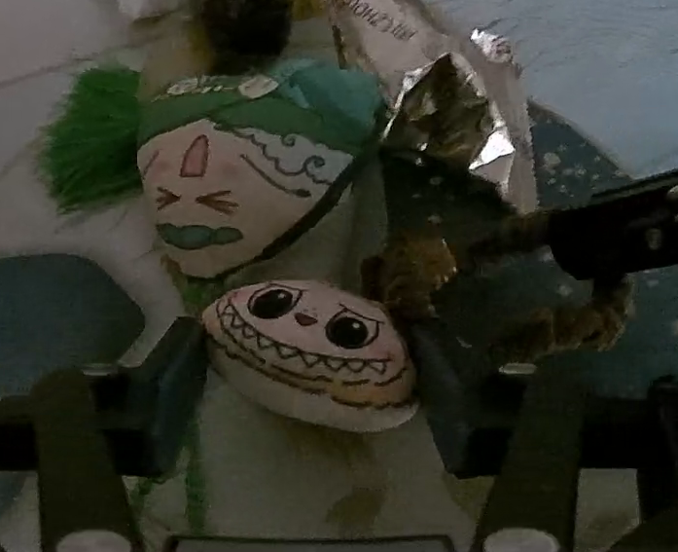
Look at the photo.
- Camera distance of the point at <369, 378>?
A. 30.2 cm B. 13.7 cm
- B
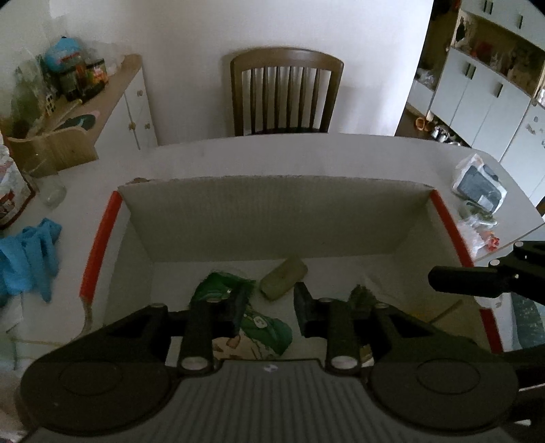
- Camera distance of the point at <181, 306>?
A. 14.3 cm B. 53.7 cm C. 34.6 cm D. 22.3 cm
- D
